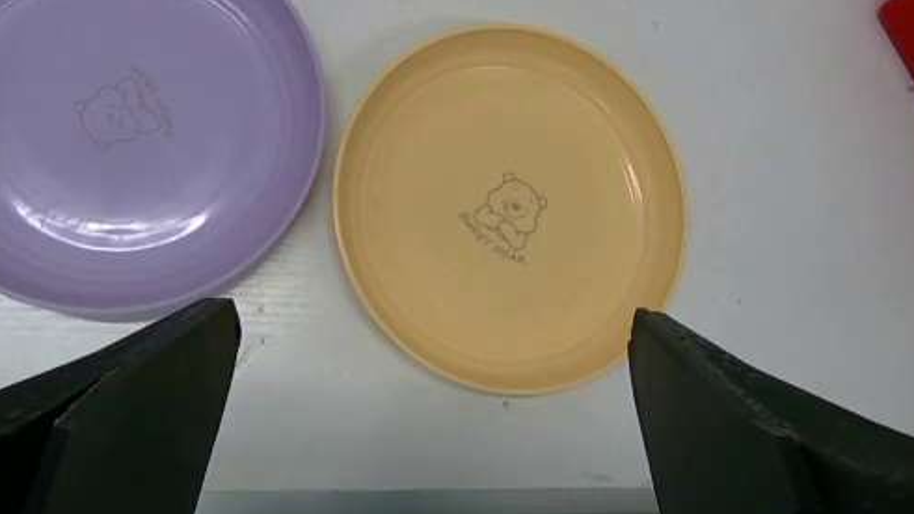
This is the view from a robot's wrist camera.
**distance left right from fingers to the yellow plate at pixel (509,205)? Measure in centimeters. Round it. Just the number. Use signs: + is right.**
3

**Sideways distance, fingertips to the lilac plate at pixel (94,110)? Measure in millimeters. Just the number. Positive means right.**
-173

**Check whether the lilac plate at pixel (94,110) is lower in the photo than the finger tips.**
No

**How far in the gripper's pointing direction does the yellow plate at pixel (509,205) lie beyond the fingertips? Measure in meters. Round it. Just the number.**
0.19

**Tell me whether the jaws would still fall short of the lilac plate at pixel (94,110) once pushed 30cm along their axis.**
No

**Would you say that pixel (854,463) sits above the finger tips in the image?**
No

